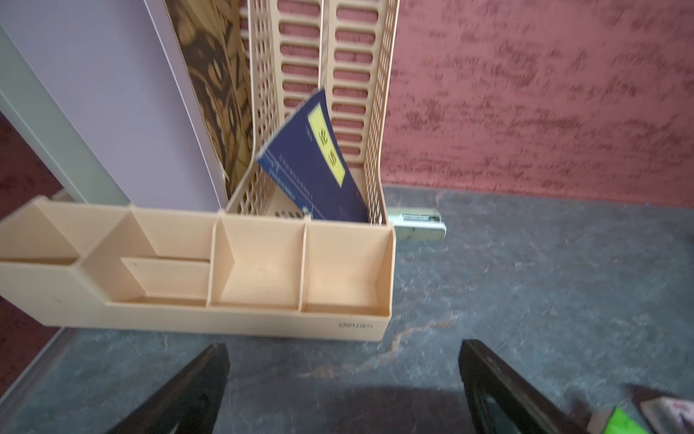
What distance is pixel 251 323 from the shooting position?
0.719 feet

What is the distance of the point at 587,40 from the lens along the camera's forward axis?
35.3 centimetres

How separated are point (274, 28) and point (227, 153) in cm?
20.2

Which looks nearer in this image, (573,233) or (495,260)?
(495,260)

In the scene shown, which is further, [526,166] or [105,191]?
[526,166]

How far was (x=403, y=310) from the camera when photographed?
276 mm

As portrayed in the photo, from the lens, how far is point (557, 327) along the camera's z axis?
275mm

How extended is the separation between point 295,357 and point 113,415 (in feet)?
0.464

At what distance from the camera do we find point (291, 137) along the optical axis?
22.7 cm

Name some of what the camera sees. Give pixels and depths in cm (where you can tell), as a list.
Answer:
- green packet [624,422]
- stapler [416,225]: 34.3 cm
- beige slotted file organizer [225,319]: 21.6 cm

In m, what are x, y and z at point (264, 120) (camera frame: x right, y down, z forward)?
(-0.111, -0.124, 0.341)

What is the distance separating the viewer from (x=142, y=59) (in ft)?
0.529

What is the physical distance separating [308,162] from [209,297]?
146mm

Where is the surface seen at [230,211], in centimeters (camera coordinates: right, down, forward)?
(-11.1, -0.4, 23.7)

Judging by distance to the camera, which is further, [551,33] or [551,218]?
[551,218]

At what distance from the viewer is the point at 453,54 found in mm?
365

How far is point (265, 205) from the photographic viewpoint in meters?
0.356

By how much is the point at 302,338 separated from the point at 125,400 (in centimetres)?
14.6
